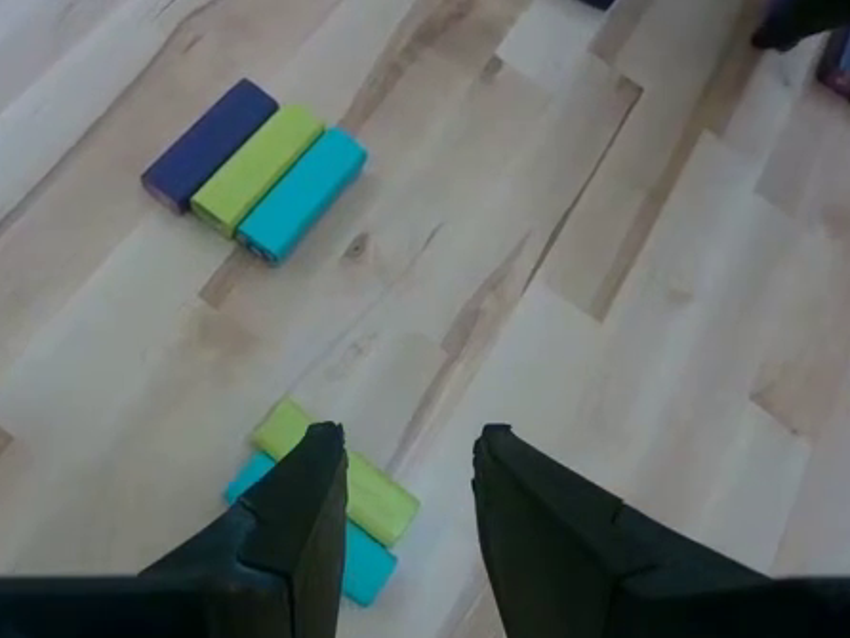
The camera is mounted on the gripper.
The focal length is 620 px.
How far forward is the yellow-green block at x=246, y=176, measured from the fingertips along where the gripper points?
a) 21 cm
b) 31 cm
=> a
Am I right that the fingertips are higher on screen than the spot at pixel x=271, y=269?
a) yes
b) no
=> b
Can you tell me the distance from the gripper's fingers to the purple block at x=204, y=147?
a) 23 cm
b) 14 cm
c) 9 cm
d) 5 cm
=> a
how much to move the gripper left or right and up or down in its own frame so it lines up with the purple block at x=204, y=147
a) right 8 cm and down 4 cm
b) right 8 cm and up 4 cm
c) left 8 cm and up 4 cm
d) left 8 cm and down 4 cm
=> c
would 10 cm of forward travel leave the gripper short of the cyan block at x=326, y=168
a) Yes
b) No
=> a
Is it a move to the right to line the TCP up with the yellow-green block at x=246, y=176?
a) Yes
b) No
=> b
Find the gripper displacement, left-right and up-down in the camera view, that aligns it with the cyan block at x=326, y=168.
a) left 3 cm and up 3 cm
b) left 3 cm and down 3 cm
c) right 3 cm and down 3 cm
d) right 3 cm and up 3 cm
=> a
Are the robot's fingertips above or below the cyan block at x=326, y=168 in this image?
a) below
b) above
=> a
